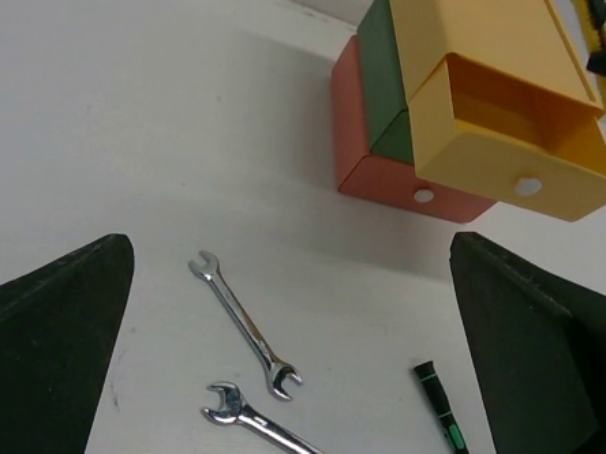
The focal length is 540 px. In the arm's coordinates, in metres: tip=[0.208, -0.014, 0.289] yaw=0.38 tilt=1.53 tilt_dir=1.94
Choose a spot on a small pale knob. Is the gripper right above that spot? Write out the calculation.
Small pale knob: pixel (527, 187)
Going straight down, the gripper lands at: (127, 446)
Error right in the image ~ 0.265 m
Error up in the image ~ 0.190 m
Image right, in the arm's axes = (cos(yaw), sin(yaw)) = (cos(0.38), sin(0.38)) = (0.929, 0.371)
Image up, in the arm's axes = (-sin(yaw), cos(yaw)) = (-0.371, 0.929)
Move = error right * image right + error up * image up = 0.265 * (0.929, 0.371) + 0.190 * (-0.371, 0.929) = (0.176, 0.275) m
Target = tip + move = (0.208, -0.014) + (0.176, 0.275) = (0.384, 0.261) m
Length of the move = sqrt(0.176**2 + 0.275**2) = 0.326 m
Lined up (within 0.02 m)? 0.326 >= 0.02, so no
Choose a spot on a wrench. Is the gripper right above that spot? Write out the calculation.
Wrench: pixel (277, 368)
Going straight down, the gripper lands at: (127, 446)
Error right in the image ~ 0.110 m
Error up in the image ~ 0.068 m
Image right, in the arm's axes = (cos(yaw), sin(yaw)) = (cos(0.38), sin(0.38)) = (0.929, 0.371)
Image up, in the arm's axes = (-sin(yaw), cos(yaw)) = (-0.371, 0.929)
Move = error right * image right + error up * image up = 0.110 * (0.929, 0.371) + 0.068 * (-0.371, 0.929) = (0.077, 0.104) m
Target = tip + move = (0.208, -0.014) + (0.077, 0.104) = (0.285, 0.090) m
Length of the move = sqrt(0.077**2 + 0.104**2) = 0.129 m
Lined up (within 0.02 m)? 0.129 >= 0.02, so no
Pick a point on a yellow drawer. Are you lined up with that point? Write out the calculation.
Yellow drawer: pixel (496, 137)
Going straight down, the gripper lands at: (127, 446)
Error right in the image ~ 0.201 m
Error up in the image ~ 0.192 m
Image right, in the arm's axes = (cos(yaw), sin(yaw)) = (cos(0.38), sin(0.38)) = (0.929, 0.371)
Image up, in the arm's axes = (-sin(yaw), cos(yaw)) = (-0.371, 0.929)
Move = error right * image right + error up * image up = 0.201 * (0.929, 0.371) + 0.192 * (-0.371, 0.929) = (0.115, 0.253) m
Target = tip + move = (0.208, -0.014) + (0.115, 0.253) = (0.323, 0.239) m
Length of the move = sqrt(0.115**2 + 0.253**2) = 0.278 m
Lined up (within 0.02 m)? 0.278 >= 0.02, so no
